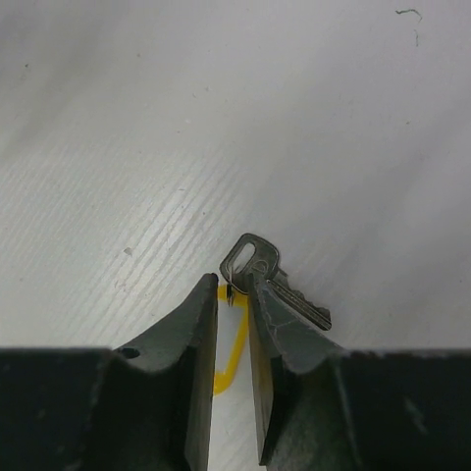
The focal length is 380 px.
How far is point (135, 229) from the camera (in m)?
0.173
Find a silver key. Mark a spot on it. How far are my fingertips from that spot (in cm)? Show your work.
Where the fingertips would meet: pixel (232, 280), depth ≈ 14.9 cm
Silver key: pixel (235, 269), depth ≈ 16.5 cm
Forward = object depth − fingertip depth = 16.5 − 14.9 = 1.6 cm
Right of the fingertips ≈ 0.1 cm
Down from the fingertips ≈ -0.3 cm
Total distance = √(forward² + right² + down²) = √(1.6² + 0.1² + (-0.3)²) = 1.6 cm
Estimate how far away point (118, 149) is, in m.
0.177
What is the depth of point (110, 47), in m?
0.180
